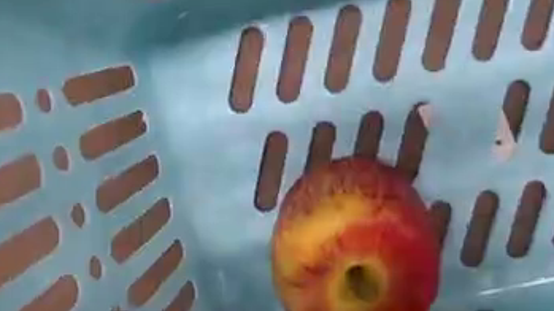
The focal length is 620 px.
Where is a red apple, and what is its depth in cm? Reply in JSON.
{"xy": [353, 246], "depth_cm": 22.2}
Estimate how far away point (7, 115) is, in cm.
17.3
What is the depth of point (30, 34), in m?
0.182
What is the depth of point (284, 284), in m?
0.231
